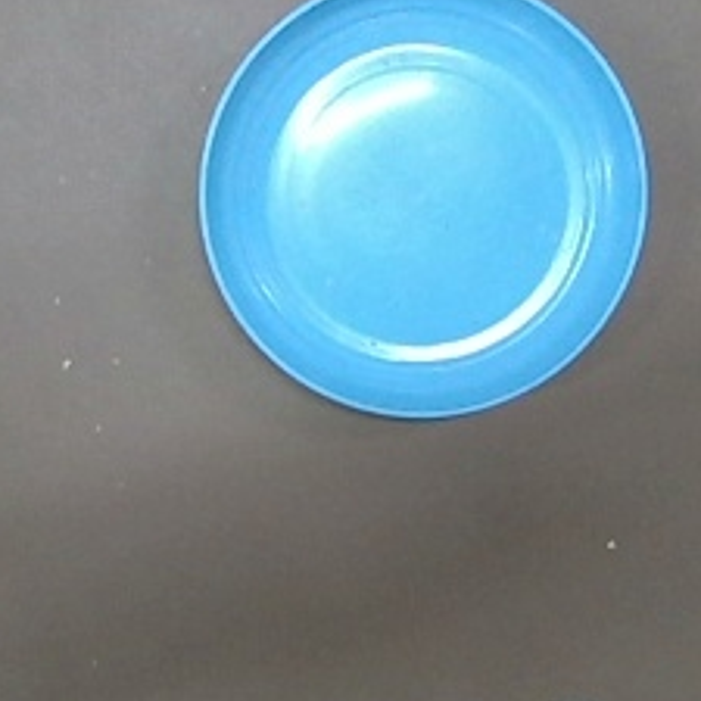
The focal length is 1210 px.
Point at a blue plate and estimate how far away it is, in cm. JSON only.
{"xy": [422, 154], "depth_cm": 54.7}
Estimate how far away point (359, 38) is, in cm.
53.9
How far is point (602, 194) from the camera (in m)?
0.542
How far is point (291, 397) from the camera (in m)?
0.562
